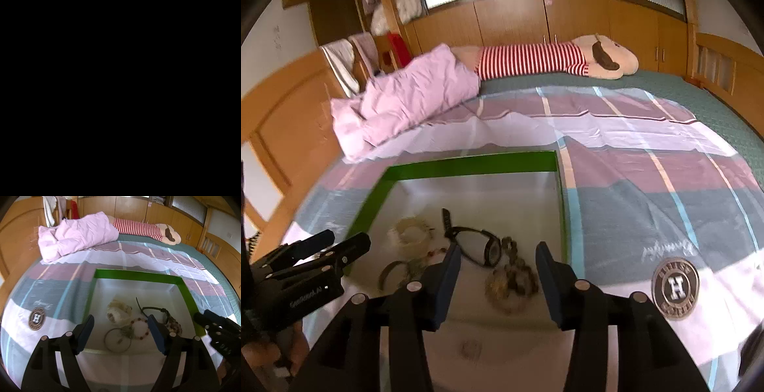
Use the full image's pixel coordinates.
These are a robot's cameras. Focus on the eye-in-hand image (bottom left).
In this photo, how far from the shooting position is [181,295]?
0.25 metres

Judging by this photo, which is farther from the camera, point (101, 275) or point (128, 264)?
point (128, 264)

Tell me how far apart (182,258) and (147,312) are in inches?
22.98

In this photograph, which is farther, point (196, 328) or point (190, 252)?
point (190, 252)

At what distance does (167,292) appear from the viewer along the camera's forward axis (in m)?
0.30

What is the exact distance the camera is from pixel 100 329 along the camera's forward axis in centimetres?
20.5

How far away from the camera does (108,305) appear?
22.1 centimetres

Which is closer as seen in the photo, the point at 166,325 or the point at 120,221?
the point at 166,325

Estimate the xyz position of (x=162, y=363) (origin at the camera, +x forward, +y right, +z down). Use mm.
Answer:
(153, 99, 169)

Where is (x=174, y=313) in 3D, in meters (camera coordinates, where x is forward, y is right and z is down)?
(0.251, 0.170, 0.067)

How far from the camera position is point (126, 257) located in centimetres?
44.2

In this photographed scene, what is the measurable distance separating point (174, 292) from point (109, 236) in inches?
20.27

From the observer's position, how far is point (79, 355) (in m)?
0.16

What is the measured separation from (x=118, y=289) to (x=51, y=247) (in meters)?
0.42

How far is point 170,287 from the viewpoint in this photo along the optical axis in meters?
0.29

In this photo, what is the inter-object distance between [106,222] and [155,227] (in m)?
0.58

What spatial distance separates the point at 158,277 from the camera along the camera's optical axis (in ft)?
0.86
